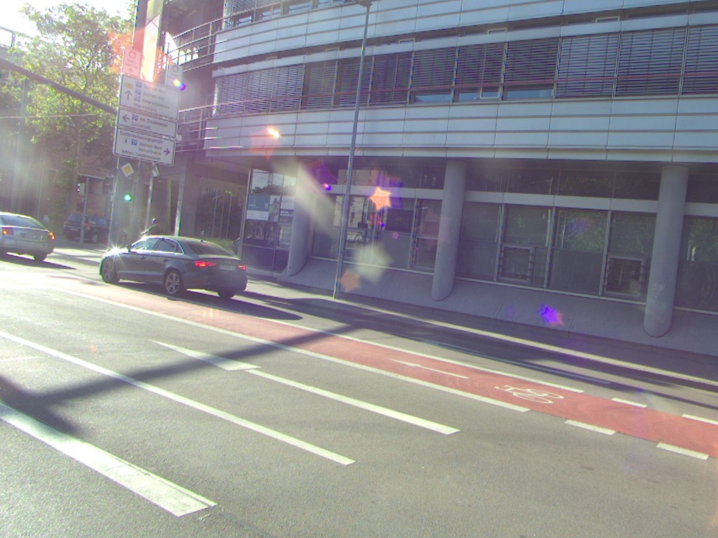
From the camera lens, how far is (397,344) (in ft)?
37.3

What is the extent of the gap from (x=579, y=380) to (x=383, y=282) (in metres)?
9.42

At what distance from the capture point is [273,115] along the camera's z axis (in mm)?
20800

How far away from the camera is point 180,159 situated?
28.6m

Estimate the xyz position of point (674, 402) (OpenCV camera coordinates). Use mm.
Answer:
(4830, 1979, 8434)

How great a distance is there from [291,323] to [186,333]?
3.11 meters

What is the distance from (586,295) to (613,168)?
321cm

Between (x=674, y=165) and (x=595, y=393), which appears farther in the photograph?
(x=674, y=165)

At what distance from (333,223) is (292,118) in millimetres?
3907

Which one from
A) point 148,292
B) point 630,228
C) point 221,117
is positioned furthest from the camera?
point 221,117

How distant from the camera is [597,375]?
33.5 ft

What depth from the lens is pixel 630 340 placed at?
13.2m

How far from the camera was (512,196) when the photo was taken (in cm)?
1599

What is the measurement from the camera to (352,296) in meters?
18.6

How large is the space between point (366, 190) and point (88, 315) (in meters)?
10.6

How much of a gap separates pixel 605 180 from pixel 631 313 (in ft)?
11.3

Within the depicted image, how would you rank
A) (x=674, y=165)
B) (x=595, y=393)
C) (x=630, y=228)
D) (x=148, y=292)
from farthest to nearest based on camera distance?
(x=148, y=292) > (x=630, y=228) > (x=674, y=165) > (x=595, y=393)

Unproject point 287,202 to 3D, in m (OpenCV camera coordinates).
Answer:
(-2.73, -2.52, 23.60)

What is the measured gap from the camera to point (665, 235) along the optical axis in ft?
42.4

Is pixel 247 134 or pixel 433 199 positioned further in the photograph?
pixel 247 134

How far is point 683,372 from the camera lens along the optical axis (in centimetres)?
1078

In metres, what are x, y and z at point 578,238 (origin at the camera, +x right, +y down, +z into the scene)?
(5.91, -0.78, 15.16)

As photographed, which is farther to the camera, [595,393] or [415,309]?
[415,309]
